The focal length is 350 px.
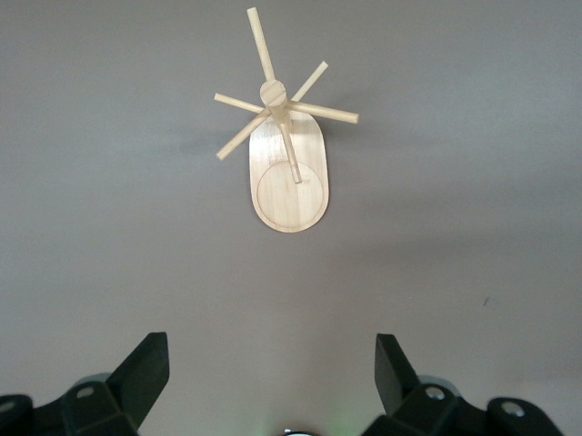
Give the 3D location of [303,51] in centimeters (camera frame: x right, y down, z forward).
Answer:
(1.6, -29.3, 60.1)

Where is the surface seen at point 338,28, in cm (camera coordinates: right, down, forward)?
(7.6, -32.9, 59.5)

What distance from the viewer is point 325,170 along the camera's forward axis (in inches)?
24.47

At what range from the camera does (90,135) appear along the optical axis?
2.062 ft

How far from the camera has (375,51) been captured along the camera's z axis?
599 millimetres

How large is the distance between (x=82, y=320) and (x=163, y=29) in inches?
22.17

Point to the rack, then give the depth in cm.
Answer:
[286, 145], 46.3 cm

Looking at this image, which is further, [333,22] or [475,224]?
[475,224]

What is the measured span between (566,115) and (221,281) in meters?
0.684

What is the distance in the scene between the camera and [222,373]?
0.700 meters

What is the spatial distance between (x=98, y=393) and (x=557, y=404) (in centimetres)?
88.6

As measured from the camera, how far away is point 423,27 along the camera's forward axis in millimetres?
592

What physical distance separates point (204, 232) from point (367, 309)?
0.341 metres

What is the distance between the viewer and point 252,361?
69.4 cm

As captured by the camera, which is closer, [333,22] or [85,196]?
[333,22]

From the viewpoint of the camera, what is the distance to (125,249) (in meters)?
0.661

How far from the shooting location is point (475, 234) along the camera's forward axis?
2.120 feet

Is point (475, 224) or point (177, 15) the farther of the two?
point (475, 224)
